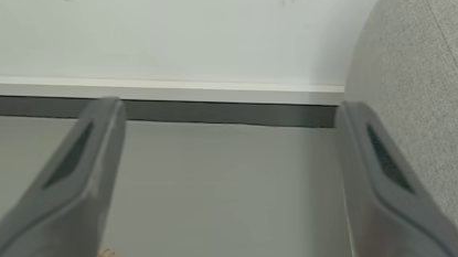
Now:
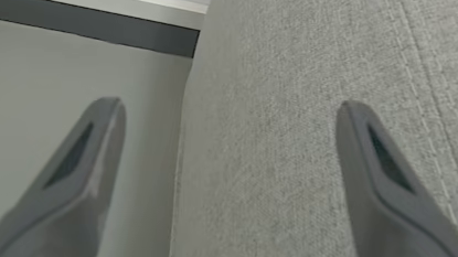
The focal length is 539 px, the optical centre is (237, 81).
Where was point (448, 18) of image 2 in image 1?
out of view
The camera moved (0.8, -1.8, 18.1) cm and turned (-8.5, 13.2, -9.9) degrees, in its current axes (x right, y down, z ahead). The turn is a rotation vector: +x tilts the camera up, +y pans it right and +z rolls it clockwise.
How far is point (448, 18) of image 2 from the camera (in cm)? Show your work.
Match in image 1: out of view, so can't triangulate
Depth ≈ 16.5 cm
